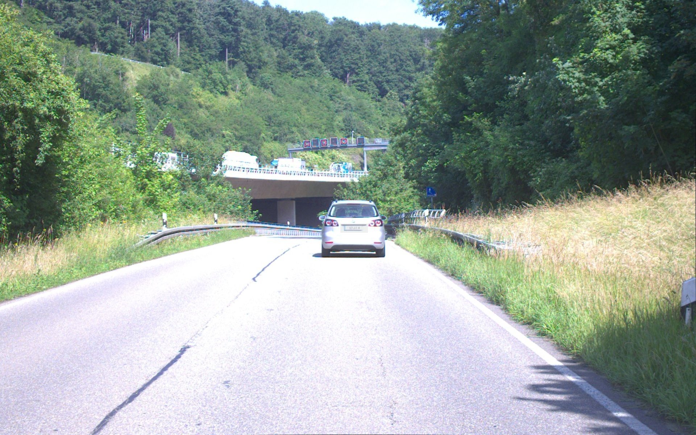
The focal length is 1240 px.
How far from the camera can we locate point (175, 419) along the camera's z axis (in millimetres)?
8669

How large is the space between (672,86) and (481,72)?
1133 inches

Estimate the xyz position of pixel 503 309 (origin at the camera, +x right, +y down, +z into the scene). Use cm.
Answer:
(218, 131, 1714)

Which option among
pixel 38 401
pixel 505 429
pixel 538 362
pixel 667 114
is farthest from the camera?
pixel 667 114

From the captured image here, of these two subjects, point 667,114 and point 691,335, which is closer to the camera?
point 691,335

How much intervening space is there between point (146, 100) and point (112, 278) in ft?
131

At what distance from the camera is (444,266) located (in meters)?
27.2

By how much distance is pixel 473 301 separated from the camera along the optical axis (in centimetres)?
1850

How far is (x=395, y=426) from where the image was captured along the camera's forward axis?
8440 millimetres

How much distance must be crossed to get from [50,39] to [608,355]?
17.3 meters

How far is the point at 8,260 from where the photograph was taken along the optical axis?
23.4 m

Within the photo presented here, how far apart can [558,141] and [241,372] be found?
38.6m

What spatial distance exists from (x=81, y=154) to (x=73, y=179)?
120 cm

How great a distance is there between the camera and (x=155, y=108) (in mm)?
62690

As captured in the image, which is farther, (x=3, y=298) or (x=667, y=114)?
(x=667, y=114)

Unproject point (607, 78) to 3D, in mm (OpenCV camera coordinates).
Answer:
(7561, -3851, 35825)

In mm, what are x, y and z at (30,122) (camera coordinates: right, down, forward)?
(-6216, -1774, 24537)

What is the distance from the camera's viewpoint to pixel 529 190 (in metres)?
49.4

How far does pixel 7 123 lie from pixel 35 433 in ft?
56.1

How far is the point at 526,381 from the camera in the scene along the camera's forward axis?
10.5 meters

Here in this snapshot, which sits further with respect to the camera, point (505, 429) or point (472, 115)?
point (472, 115)

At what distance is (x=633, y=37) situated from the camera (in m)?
35.9

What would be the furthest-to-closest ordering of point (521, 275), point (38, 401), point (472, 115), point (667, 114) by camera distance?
point (472, 115) > point (667, 114) > point (521, 275) > point (38, 401)
